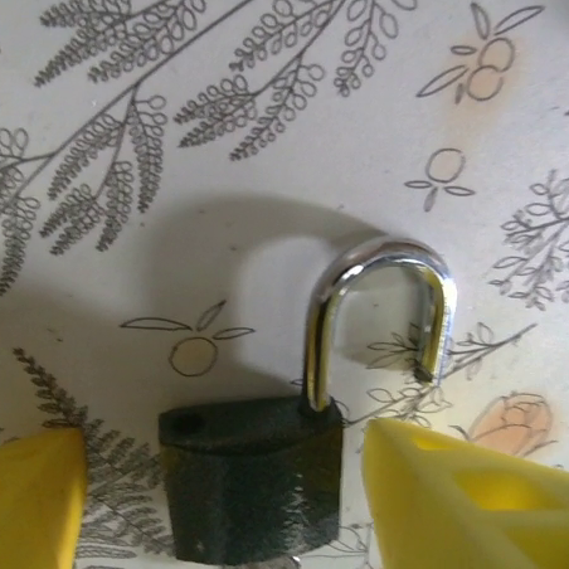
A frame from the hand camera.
**The small black padlock at (251, 475), left or right of the fingertips, and how much, in centimetres? Just the number. Positive means right.**
0.4

